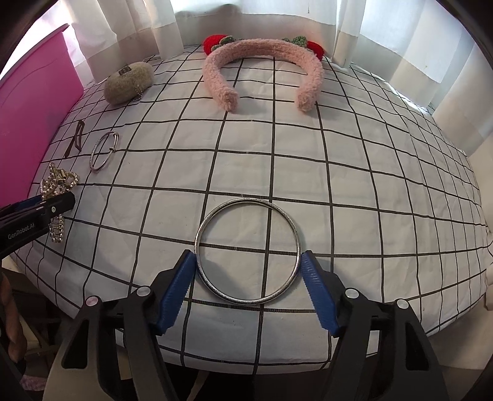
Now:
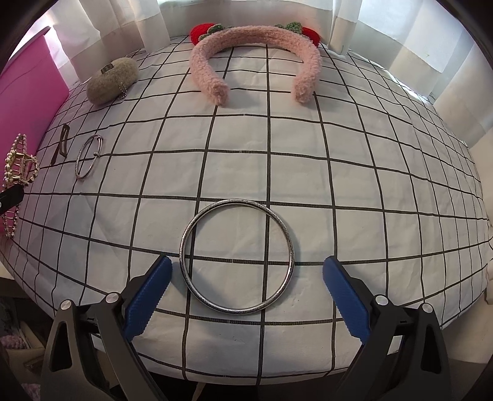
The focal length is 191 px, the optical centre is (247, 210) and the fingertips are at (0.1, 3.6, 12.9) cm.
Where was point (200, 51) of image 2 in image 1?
[212, 61]
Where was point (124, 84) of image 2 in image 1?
[140, 87]
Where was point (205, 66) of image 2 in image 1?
[217, 75]
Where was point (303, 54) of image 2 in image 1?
[307, 66]
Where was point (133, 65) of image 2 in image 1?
[149, 70]
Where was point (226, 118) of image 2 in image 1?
[235, 123]
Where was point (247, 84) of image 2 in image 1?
[255, 93]
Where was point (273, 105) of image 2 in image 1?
[278, 113]
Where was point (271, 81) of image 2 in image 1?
[277, 91]
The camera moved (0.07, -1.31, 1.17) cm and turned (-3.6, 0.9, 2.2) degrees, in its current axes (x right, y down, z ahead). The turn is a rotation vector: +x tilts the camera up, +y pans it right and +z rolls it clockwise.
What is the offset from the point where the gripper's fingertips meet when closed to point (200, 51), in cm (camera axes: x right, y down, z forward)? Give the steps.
Same point in image 1: (212, 61)
Lens distortion: too large to triangulate
Depth by eye ~ 15.0 cm
Right of the camera ~ -5.2 cm
Down from the camera ~ -17.4 cm
Offset = (right, down, depth) - fingertips = (-5.2, -17.4, 15.0) - (0.1, 3.6, 12.9) = (-5.3, -21.0, 2.1) cm
Between the fingers? no
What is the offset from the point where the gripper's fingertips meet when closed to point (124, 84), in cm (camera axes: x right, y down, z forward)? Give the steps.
Same point in image 1: (140, 87)
Lens distortion: too large to triangulate
Depth by eye ~ 15.1 cm
Right of the camera ~ -14.5 cm
Down from the camera ~ -14.7 cm
Offset = (right, down, depth) - fingertips = (-14.5, -14.7, 15.1) - (0.1, 3.6, 12.9) = (-14.6, -18.3, 2.2) cm
Between the fingers? no
